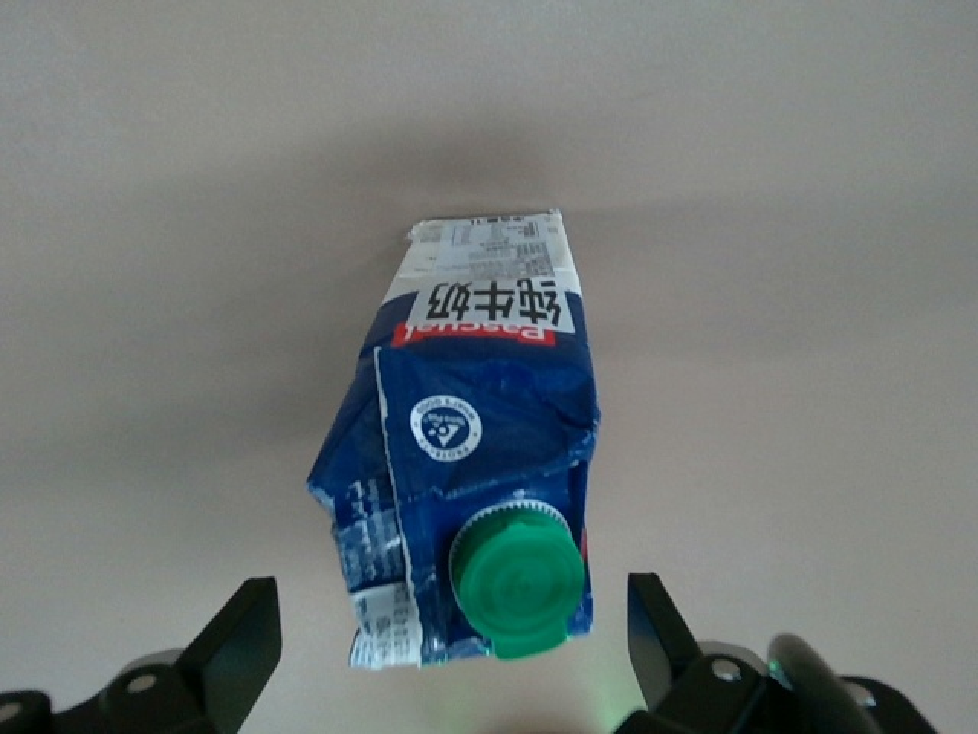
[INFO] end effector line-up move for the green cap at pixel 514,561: Right by 15 millimetres, up by 20 millimetres
